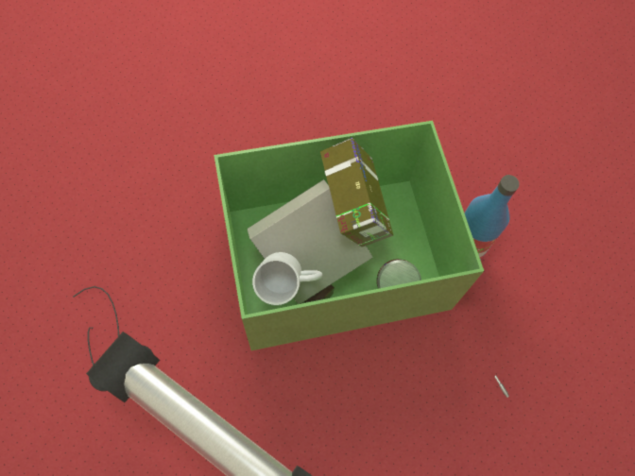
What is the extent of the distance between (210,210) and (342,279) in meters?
0.311

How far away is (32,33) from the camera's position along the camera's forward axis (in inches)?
55.42

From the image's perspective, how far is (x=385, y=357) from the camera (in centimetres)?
113.1

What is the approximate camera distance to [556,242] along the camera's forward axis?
1.241 metres

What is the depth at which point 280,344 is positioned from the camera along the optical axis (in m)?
1.130

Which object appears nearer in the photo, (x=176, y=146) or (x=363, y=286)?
(x=363, y=286)

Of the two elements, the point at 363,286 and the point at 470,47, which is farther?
the point at 470,47

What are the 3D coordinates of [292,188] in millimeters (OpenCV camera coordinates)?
(-50, -100, 1202)

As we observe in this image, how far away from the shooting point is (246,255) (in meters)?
1.201

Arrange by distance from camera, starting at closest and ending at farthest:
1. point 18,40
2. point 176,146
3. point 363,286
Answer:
1. point 363,286
2. point 176,146
3. point 18,40

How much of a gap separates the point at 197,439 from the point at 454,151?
0.863 meters

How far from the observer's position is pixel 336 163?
101.6cm

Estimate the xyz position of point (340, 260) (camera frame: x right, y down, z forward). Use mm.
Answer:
(42, 40, 1072)

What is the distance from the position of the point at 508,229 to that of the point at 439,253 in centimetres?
19.0

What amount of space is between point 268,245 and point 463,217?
1.106ft

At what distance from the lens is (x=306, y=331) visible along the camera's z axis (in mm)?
1081

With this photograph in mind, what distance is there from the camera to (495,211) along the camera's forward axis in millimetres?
1003

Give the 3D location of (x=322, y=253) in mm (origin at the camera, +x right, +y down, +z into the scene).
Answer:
(9, 28, 1059)

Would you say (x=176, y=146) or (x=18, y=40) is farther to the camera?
(x=18, y=40)

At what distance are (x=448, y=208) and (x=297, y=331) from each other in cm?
35.1

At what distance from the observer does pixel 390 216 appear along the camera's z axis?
1.248 m

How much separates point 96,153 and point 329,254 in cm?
58.1

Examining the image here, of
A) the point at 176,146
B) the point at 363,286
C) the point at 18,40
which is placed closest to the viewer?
the point at 363,286
